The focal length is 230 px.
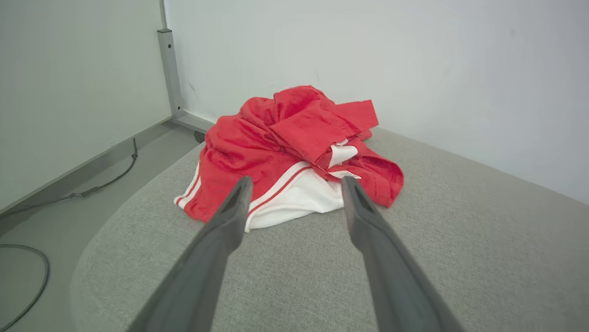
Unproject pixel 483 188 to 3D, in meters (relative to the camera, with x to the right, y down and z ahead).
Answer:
(0.311, 0.049, 0.352)

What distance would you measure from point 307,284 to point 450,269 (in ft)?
0.519

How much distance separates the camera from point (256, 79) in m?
0.720

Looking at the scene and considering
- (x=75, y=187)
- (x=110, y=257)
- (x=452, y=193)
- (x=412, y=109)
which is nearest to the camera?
(x=110, y=257)

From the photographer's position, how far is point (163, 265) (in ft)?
0.721

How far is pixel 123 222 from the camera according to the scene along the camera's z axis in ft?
0.825

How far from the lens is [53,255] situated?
20.78 inches

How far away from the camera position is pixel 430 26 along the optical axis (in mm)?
490

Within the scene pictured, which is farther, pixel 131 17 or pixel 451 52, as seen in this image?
pixel 131 17

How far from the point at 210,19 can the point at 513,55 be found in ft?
2.577

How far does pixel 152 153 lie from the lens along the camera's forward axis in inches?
34.22

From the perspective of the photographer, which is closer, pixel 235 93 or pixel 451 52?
pixel 451 52

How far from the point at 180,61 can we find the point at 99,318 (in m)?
0.809

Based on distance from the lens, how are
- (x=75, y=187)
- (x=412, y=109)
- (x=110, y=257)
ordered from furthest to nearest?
(x=75, y=187) > (x=412, y=109) > (x=110, y=257)

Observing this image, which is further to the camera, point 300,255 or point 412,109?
point 412,109

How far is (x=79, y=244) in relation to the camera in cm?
56.6

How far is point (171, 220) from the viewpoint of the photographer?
10.01 inches

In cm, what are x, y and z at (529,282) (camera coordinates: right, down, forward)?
(26.9, 14.1, 23.3)

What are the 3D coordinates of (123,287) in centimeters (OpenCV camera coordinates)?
(-16.0, 12.2, 20.5)

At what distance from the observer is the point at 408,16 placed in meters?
0.496

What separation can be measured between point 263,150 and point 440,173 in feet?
0.959

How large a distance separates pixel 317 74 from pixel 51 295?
0.831m

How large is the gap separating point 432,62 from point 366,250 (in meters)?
0.605
